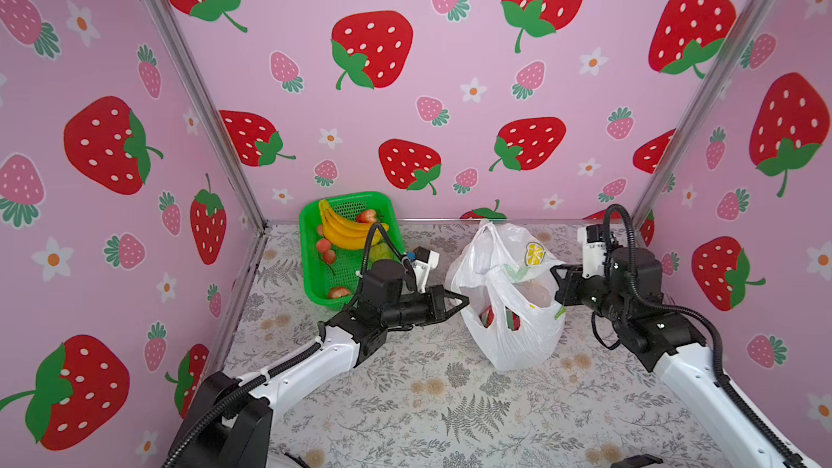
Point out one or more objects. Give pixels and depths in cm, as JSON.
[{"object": "red fake cherries", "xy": [324, 246], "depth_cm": 113.3}]
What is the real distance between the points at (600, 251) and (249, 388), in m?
0.571
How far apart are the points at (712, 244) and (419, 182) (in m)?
0.767
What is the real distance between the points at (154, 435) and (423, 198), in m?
0.860
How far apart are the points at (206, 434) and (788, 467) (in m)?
0.632
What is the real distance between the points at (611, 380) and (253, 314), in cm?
90.2
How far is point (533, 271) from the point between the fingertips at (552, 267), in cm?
3.7
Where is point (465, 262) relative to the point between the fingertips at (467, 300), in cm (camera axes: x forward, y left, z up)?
-0.6, 0.5, 7.6
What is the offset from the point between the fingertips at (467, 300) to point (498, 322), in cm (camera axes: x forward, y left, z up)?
3.2, -6.8, -4.8
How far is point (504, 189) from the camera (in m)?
1.186
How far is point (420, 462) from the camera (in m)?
0.808
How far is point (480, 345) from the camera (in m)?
0.811
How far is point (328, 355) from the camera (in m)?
0.556
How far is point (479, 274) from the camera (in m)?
0.805
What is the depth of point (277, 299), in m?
1.063
